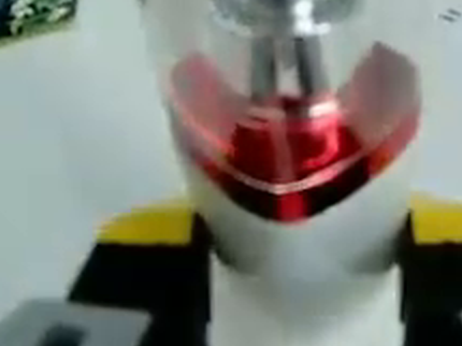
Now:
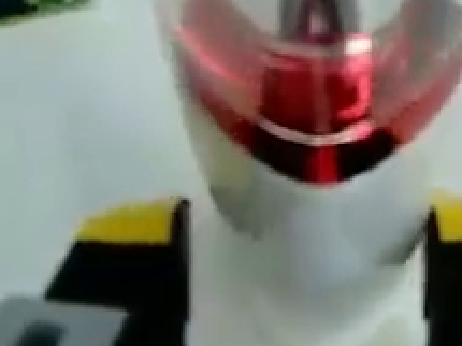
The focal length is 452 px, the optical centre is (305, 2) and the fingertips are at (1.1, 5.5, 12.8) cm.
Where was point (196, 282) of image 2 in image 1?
[215, 284]
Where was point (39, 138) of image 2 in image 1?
[36, 157]
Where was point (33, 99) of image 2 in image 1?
[26, 121]
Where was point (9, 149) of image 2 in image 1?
[8, 169]
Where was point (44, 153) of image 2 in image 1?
[42, 171]
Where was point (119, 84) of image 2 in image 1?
[107, 102]
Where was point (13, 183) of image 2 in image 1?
[16, 201]
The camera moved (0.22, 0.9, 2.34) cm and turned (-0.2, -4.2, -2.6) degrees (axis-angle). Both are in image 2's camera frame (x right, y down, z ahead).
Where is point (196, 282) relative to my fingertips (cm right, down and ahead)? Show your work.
Same point in image 1: (215, 284)
Lens distortion: too large to triangulate
Depth ≈ 15.9 cm
Right of the camera ≈ -4.6 cm
Down from the camera ≈ 11.7 cm
Offset = (right, down, depth) − fingertips = (-4.6, 11.7, 15.9) − (1.1, 5.5, 12.8) = (-5.7, 6.2, 3.1) cm
Between the fingers? no
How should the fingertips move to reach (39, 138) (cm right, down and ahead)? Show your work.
Same point in image 1: (36, 157)
Lens distortion: too large to triangulate
Depth ≈ 24.1 cm
Right of the camera ≈ -16.9 cm
Down from the camera ≈ 8.6 cm
Offset = (right, down, depth) − fingertips = (-16.9, 8.6, 24.1) − (1.1, 5.5, 12.8) = (-18.0, 3.1, 11.3) cm
Between the fingers? no
